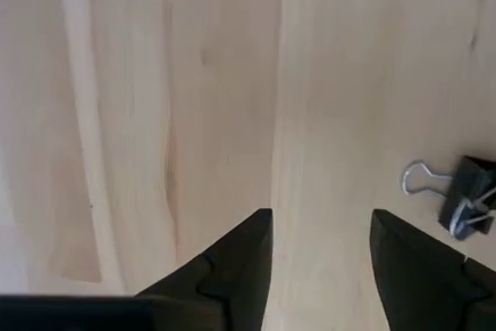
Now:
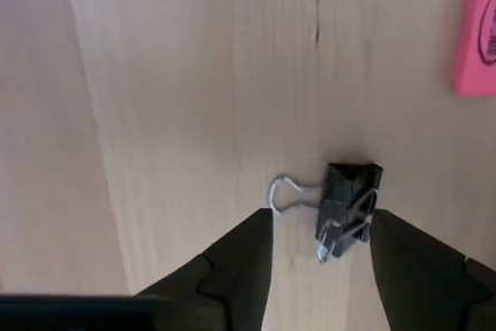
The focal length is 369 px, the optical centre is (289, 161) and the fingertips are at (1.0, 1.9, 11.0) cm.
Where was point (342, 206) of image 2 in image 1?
[468, 197]
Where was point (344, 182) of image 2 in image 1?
[477, 175]
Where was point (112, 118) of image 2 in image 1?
[289, 99]
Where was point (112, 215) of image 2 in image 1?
[271, 174]
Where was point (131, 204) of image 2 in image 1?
[287, 170]
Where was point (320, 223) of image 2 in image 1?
[445, 209]
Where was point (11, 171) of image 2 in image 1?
[207, 127]
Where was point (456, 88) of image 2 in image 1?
out of view
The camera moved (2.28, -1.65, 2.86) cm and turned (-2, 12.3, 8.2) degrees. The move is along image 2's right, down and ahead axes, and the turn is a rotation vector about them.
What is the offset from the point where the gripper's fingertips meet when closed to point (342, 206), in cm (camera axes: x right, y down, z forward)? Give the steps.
In image 1: (468, 197)
Lens distortion: small
With the camera's turn undone = (468, 197) rotated by (2, -12.3, -8.2) degrees = (380, 163)
Disparity in y = 163 − 206 = -43 px
Pixels from centre = 163 − 161 = 2 px
Depth = (focal length × move down − pixels from centre × move ahead) / disparity = (369 × (-1.65) − 2 × 2.86) / (-43) = (-608.85 − 5.72) / (-43) = -614.57 / (-43) = 14.3 cm
Right of the camera = (x − centre x) × depth / focal length = (342 − 289) × 14.3 / 369 = 2.1 cm
Down from the camera = (y − centre y) × depth / focal length = (206 − 161) × 14.3 / 369 = 1.7 cm
From the fingertips = (right, down, depth) − fingertips = (2.1, 1.7, 14.3) − (1.0, 1.9, 11.0) = (1.1, -0.2, 3.3) cm
Would closing now pinch that exact spot? no
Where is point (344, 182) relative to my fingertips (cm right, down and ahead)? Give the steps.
In image 1: (477, 175)
Lens distortion: small
With the camera's turn undone = (477, 175) rotated by (2, -12.3, -8.2) degrees = (385, 142)
Disparity in x = 385 − 344 = 41 px
Pixels from centre = 385 − 289 = 96 px
Depth = (focal length × move right − pixels from centre × move ahead) / disparity = (369 × 2.28 − 96 × 2.86) / 41 = (841.32 − 274.56) / 41 = 566.76 / 41 = 13.8 cm
Right of the camera = (x − centre x) × depth / focal length = (344 − 289) × 13.8 / 369 = 2.1 cm
Down from the camera = (y − centre y) × depth / focal length = (182 − 161) × 13.8 / 369 = 0.8 cm
From the fingertips = (right, down, depth) − fingertips = (2.1, 0.8, 13.8) − (1.0, 1.9, 11.0) = (1.1, -1.1, 2.8) cm
Would closing now pinch that exact spot? no
